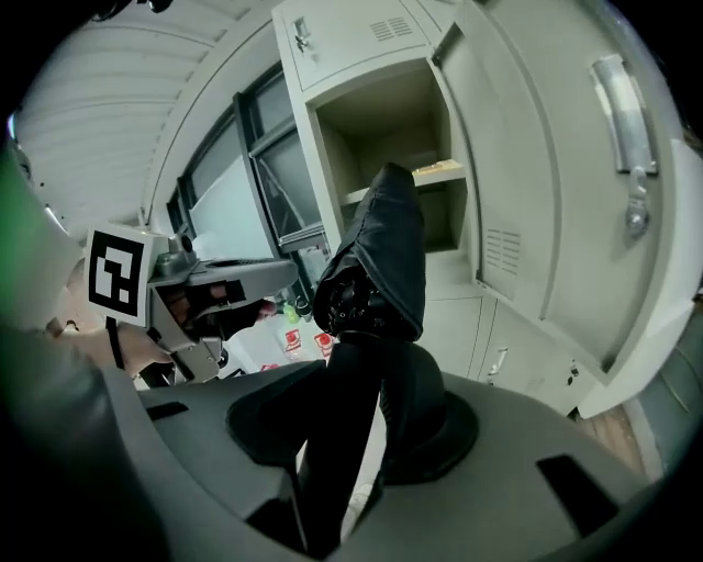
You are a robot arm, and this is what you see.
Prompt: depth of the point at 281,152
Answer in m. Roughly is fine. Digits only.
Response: 1.0

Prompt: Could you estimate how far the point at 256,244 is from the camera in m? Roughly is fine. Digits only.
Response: 1.5

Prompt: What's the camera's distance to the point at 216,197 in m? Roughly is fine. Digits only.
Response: 1.5

